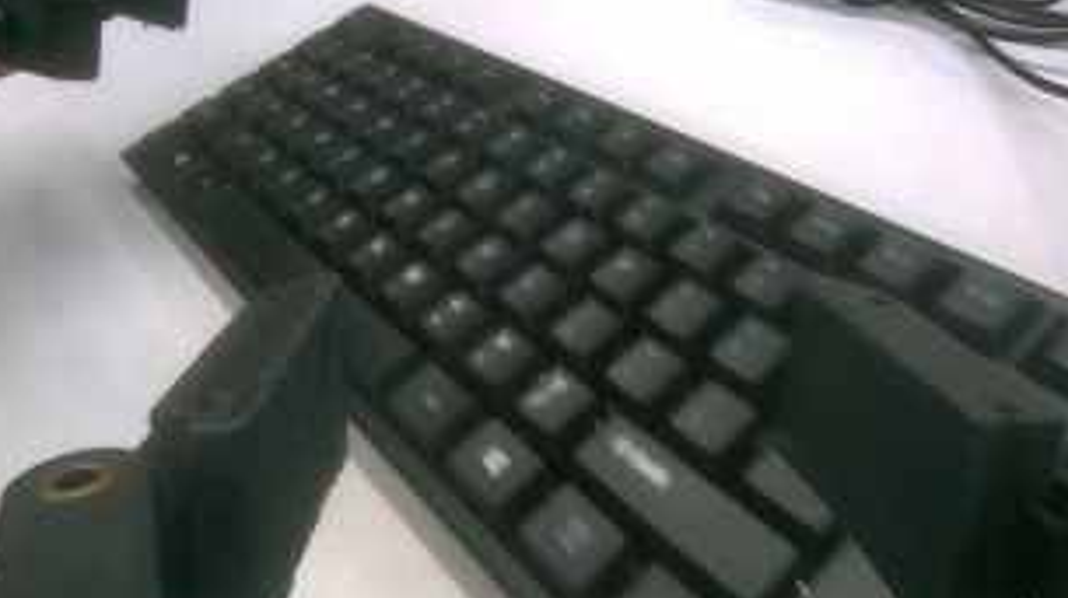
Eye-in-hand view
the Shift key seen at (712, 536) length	4.4 cm
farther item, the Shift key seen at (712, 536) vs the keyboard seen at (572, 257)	the keyboard
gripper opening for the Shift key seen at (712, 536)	1.5 cm
